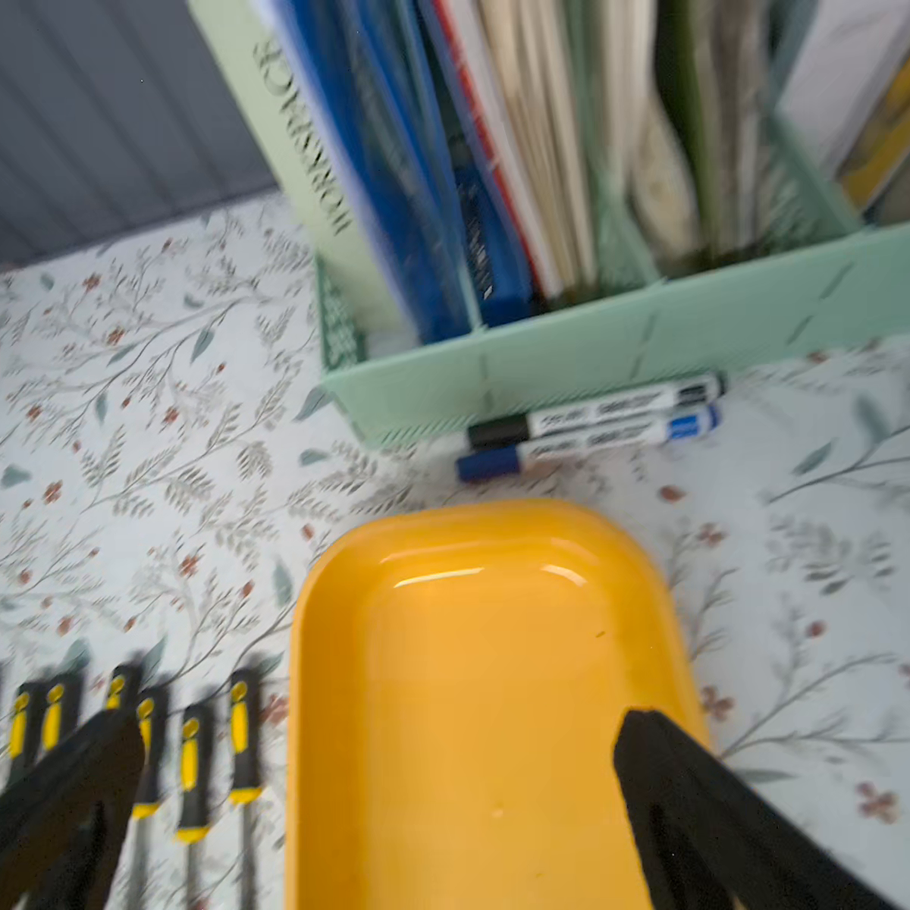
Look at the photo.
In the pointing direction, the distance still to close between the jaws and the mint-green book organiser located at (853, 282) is 7.1 inches.
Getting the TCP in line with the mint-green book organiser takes 8.5 inches right and 1.8 inches up.
